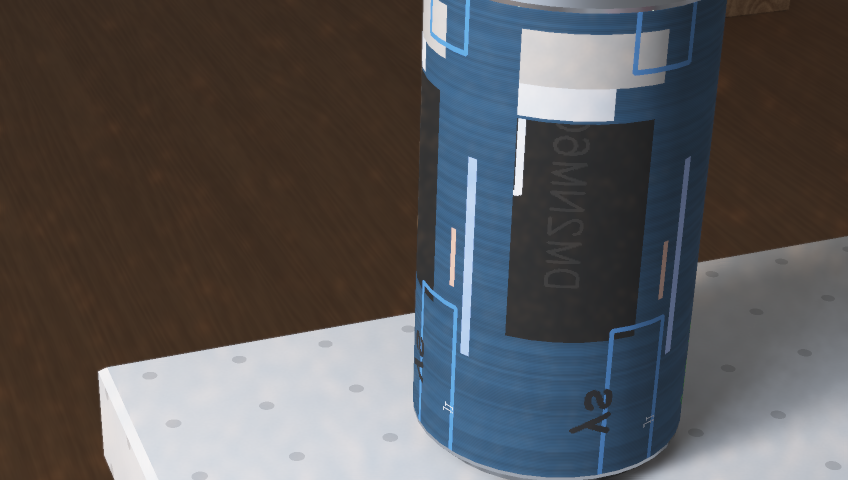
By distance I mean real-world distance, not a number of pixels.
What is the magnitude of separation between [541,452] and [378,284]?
1.715 meters

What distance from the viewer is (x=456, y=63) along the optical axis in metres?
0.352

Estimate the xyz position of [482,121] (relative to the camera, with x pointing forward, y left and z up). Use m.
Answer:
(0.352, -0.012, 0.025)

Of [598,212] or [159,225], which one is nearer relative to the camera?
[598,212]

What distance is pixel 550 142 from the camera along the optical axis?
0.347m

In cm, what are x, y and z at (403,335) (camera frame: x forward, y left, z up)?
(45.1, 0.6, -2.6)

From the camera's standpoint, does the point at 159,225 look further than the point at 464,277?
Yes

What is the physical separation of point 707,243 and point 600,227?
1.896 meters

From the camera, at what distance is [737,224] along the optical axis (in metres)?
2.276

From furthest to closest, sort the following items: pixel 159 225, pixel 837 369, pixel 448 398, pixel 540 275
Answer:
1. pixel 159 225
2. pixel 837 369
3. pixel 448 398
4. pixel 540 275

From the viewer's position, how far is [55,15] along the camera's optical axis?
2961 mm

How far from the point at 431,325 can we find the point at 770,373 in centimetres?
10.4

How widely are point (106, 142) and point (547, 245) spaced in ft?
7.126

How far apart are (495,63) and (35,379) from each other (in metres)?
1.605

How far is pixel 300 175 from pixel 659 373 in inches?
79.34

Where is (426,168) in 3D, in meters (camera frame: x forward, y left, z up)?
(0.374, -0.001, 0.016)

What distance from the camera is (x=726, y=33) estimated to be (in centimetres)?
296.9

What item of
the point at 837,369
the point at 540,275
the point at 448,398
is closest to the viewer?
the point at 540,275

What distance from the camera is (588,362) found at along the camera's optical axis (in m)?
0.371

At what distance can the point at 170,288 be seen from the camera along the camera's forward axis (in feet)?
6.796

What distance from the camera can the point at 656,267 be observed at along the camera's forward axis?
0.367 m

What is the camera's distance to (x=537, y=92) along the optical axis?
343 millimetres

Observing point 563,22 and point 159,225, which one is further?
point 159,225
